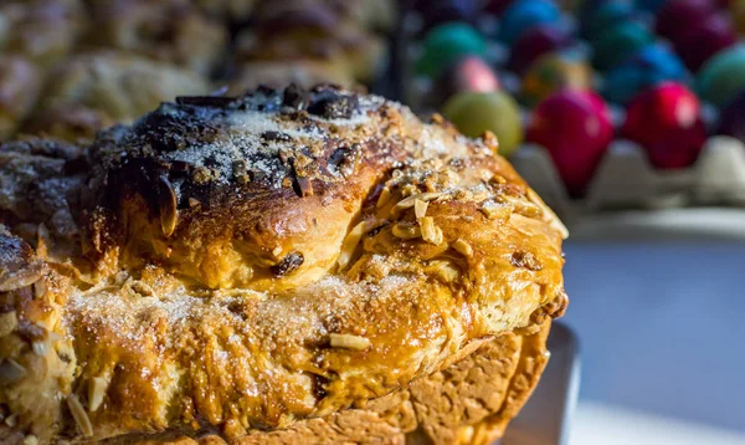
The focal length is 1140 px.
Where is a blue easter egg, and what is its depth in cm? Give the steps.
Location: (642, 73)
Edge pixels: (602, 91), (678, 57)
Size in the image = √((678 - 602)² + (91 - 57)²) = 83 px
Real size ≈ 4.5 cm
Depth = focal length · real size / size in the image = 1140 · 4.5 / 83 = 61.8 cm
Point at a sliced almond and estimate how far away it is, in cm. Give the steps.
Location: (167, 206)
Edge pixels: (164, 175), (170, 235)
Size in the image = √((170 - 164)² + (235 - 175)²) = 60 px
Real size ≈ 1.8 cm
Depth = focal length · real size / size in the image = 1140 · 1.8 / 60 = 34.2 cm
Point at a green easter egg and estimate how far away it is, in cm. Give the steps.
Location: (487, 117)
Edge pixels: (447, 101), (523, 133)
Size in the image = √((523 - 447)² + (133 - 101)²) = 82 px
Real size ≈ 4.1 cm
Depth = focal length · real size / size in the image = 1140 · 4.1 / 82 = 57.0 cm
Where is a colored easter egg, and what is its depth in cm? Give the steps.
Location: (573, 134)
Edge pixels: (564, 90), (582, 193)
Size in the image = √((582 - 564)² + (193 - 90)²) = 105 px
Real size ≈ 5.2 cm
Depth = focal length · real size / size in the image = 1140 · 5.2 / 105 = 56.5 cm
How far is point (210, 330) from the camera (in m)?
0.33
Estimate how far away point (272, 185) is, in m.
0.34
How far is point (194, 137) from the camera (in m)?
0.35
